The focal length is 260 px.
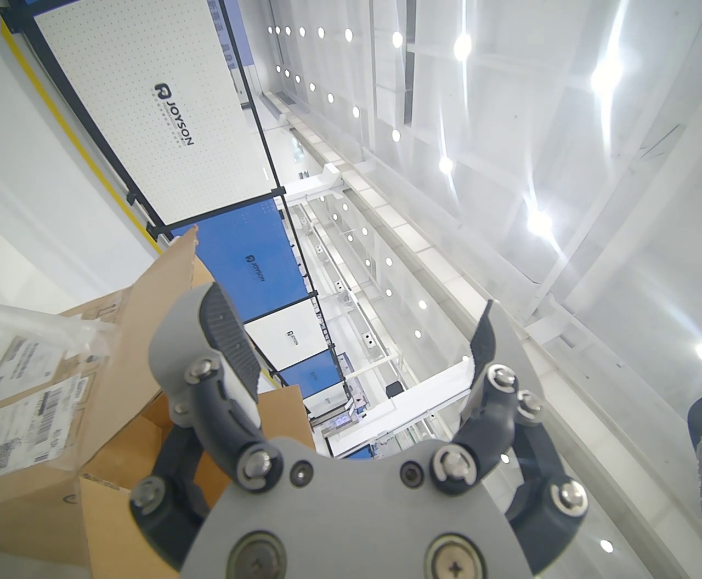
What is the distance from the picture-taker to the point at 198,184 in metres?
2.075

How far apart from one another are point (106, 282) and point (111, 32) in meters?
1.442

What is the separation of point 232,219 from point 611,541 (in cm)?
1005.4

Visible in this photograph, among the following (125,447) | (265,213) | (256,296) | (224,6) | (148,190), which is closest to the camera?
(125,447)

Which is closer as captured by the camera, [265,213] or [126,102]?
[126,102]

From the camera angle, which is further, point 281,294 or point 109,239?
point 281,294

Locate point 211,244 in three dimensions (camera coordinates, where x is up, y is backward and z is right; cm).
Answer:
(43.4, -246.7, -140.5)

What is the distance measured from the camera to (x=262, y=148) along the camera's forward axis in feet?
6.888

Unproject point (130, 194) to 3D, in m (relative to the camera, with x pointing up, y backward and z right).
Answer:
(0.728, -1.924, -1.755)

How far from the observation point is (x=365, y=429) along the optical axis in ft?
23.070

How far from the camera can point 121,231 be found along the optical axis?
1.735 m

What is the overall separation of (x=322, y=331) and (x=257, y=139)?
2.827m

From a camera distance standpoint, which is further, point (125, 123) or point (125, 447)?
point (125, 123)

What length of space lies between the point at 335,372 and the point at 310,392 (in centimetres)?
74.1

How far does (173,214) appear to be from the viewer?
2146mm

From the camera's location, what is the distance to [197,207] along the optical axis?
7.186 ft

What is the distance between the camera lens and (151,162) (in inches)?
72.39

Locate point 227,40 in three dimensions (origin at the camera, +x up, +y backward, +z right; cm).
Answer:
(160.5, -157.2, -84.5)

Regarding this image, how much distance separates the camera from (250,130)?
198.4 centimetres

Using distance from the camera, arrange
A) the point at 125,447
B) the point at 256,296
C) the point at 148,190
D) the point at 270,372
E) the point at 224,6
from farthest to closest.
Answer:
the point at 270,372, the point at 256,296, the point at 148,190, the point at 224,6, the point at 125,447

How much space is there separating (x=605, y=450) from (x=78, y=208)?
8.907 metres

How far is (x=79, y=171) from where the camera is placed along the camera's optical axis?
4.826ft

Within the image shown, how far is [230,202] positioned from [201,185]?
258 millimetres
